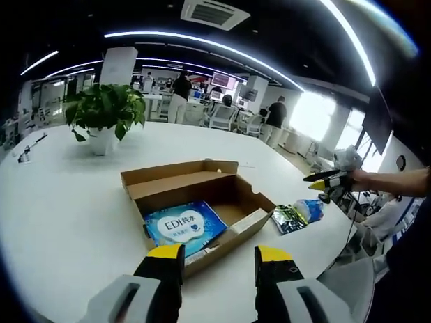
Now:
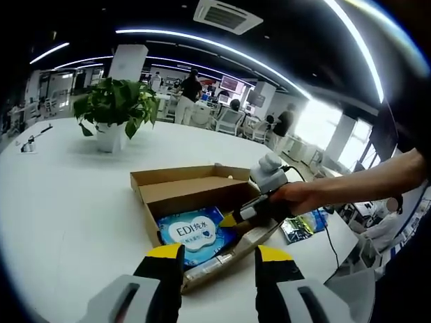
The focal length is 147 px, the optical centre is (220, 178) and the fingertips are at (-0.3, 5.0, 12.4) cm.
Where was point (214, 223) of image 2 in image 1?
[202, 217]
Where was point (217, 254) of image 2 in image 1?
[205, 246]
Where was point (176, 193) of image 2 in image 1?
[163, 188]
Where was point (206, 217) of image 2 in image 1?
[194, 211]
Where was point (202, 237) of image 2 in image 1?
[190, 230]
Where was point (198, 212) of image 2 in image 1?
[186, 206]
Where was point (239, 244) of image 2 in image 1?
[226, 236]
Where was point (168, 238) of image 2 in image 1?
[157, 232]
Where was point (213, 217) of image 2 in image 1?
[201, 211]
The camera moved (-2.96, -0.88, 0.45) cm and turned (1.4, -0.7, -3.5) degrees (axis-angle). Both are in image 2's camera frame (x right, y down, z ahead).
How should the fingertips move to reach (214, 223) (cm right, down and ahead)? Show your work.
Same point in image 1: (202, 217)
Lens distortion: small
Corrected for the turn = (202, 217) rotated by (-1.4, 0.7, 3.5) degrees = (201, 220)
Shift in x = 201 − 214 = -13 px
Pixels from centre = 201 − 220 = -19 px
Depth = (focal length × move right − pixels from centre × move ahead) ÷ shift = (147 × (-2.96) − (-19) × 0.45) ÷ (-13) = (-435.12 − (-8.55)) ÷ (-13) = -426.57 ÷ (-13) = 32.8 cm
Right of the camera ≈ -1.3 cm
Down from the camera ≈ 10.4 cm
From the fingertips = (right, down, depth) − fingertips = (-1.3, 10.4, 32.8) − (-0.3, 5.0, 12.4) = (-1.0, 5.4, 20.4) cm
Would closing now pinch that exact spot? no
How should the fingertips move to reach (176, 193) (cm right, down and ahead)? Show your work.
Same point in image 1: (163, 188)
Lens distortion: too large to triangulate
Depth by eye ≈ 30.1 cm
Right of the camera ≈ -9.4 cm
Down from the camera ≈ 3.1 cm
From the fingertips = (right, down, depth) − fingertips = (-9.4, 3.1, 30.1) − (-0.3, 5.0, 12.4) = (-9.1, -1.9, 17.7) cm
Would closing now pinch that exact spot? no
